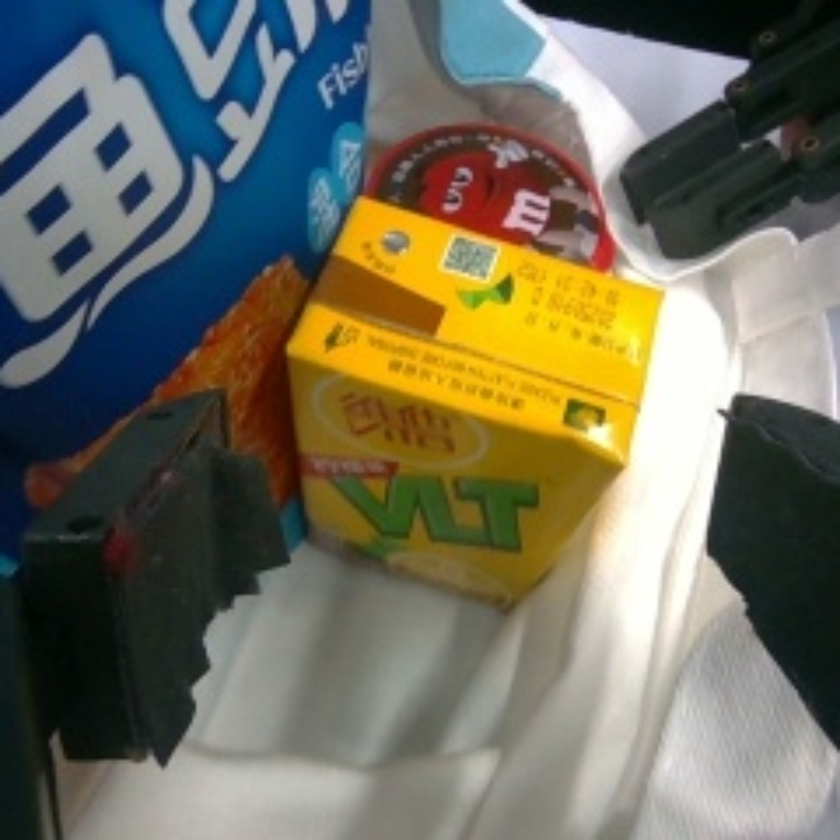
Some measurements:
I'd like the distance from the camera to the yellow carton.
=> By my estimate, the yellow carton is 13.8 centimeters from the camera.
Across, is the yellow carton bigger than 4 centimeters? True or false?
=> true
